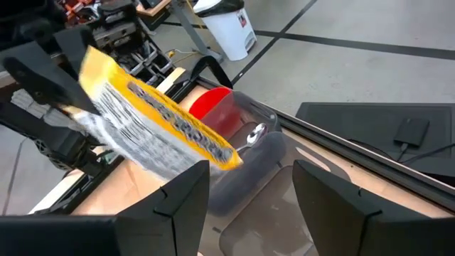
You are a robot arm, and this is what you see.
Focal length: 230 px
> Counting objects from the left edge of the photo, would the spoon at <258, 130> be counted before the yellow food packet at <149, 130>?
no
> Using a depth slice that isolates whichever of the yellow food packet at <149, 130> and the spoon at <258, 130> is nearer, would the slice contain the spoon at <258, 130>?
no
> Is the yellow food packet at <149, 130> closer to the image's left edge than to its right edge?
yes
